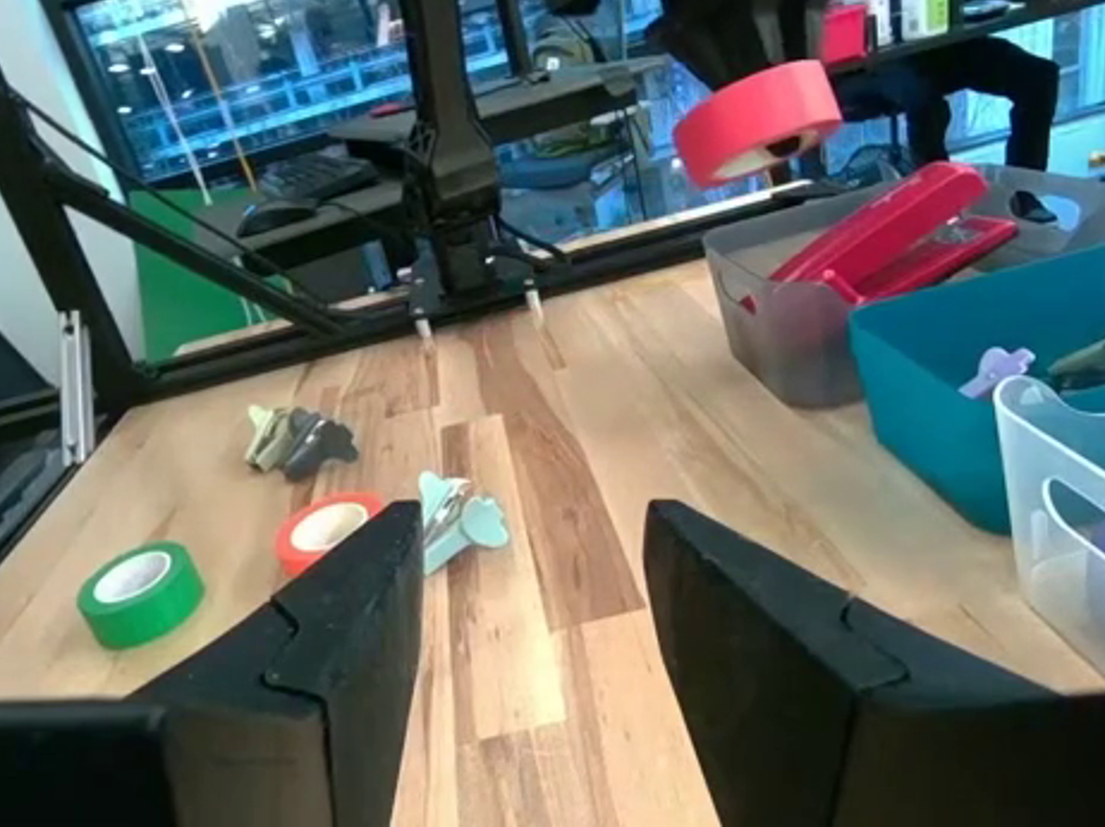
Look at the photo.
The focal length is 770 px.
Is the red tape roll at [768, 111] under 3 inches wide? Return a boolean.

true

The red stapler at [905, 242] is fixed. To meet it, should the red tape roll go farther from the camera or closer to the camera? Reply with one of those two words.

farther

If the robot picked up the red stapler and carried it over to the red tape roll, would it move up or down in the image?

up

